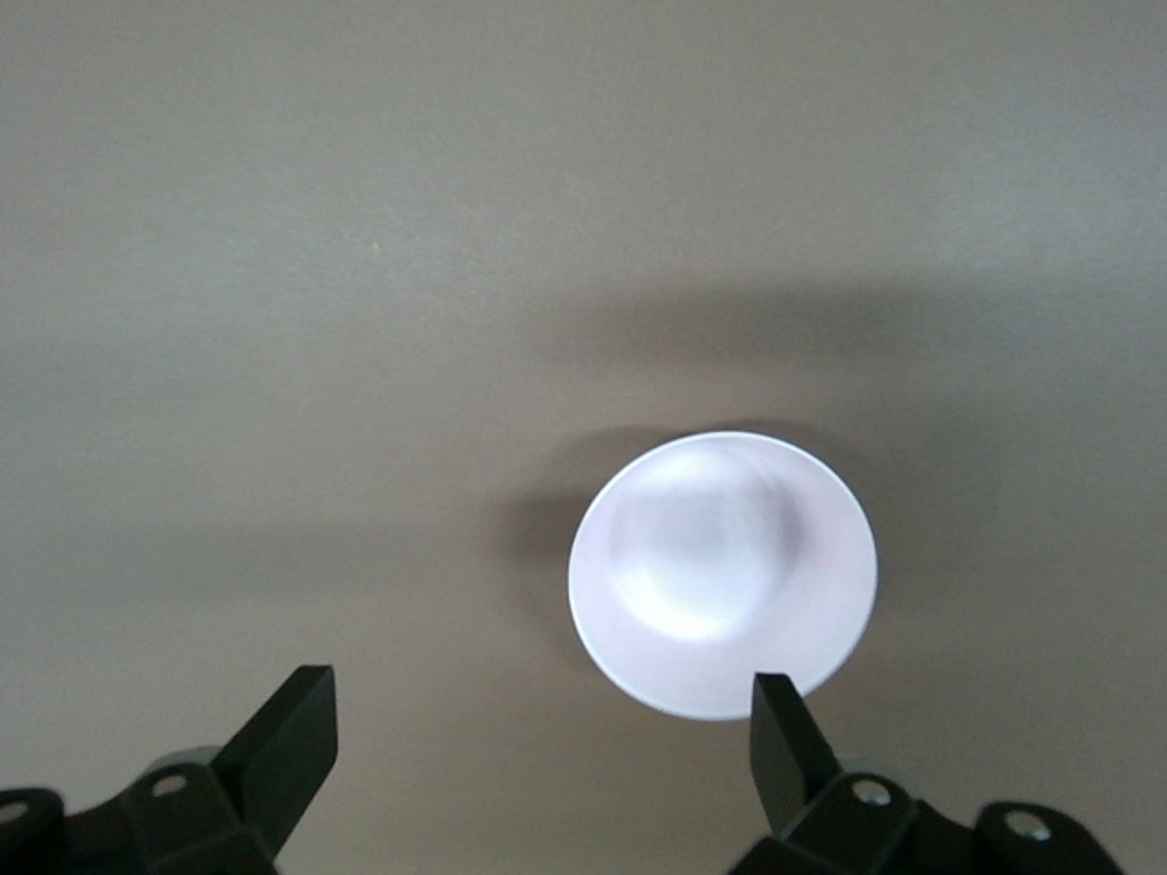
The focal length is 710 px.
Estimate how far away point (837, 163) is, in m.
0.28
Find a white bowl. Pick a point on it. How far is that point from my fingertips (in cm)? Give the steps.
Where the fingertips would meet: at (544, 712), depth ≈ 16.4 cm
White bowl: at (722, 566), depth ≈ 31.4 cm
Ahead = object depth - fingertip depth = 31.4 - 16.4 = 15.0 cm
Right of the fingertips ≈ 7.0 cm
Down from the fingertips ≈ -0.9 cm
Distance = √(ahead² + right² + down²) = √(15.0² + 7.0² + (-0.9)²) = 16.6 cm
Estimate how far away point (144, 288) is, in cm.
29.1
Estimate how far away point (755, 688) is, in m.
0.14
